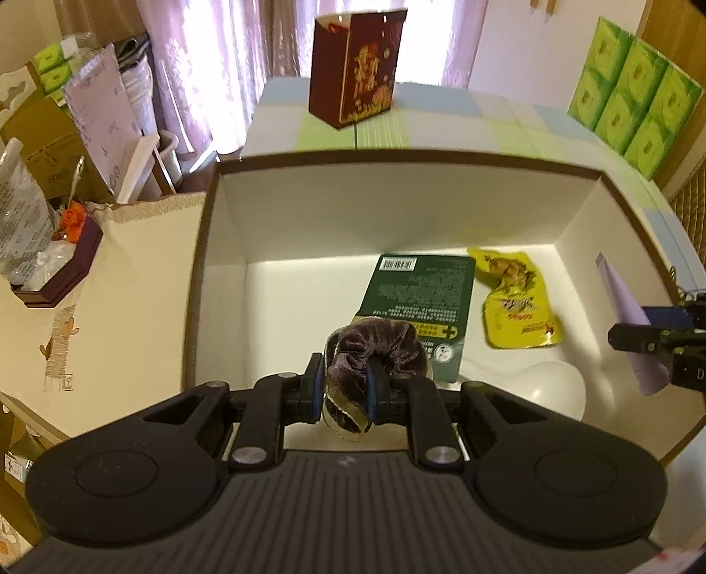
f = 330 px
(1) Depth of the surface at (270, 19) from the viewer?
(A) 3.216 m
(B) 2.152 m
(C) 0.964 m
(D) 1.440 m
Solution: (C)
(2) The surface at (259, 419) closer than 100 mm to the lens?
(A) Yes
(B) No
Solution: (A)
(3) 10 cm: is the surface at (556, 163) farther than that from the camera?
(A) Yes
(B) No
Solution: (A)
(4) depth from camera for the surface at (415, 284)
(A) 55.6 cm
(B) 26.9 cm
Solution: (B)
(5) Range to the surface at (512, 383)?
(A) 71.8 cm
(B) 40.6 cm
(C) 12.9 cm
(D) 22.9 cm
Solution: (D)
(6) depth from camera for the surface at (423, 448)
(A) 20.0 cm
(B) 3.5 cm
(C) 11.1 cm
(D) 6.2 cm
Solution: (D)
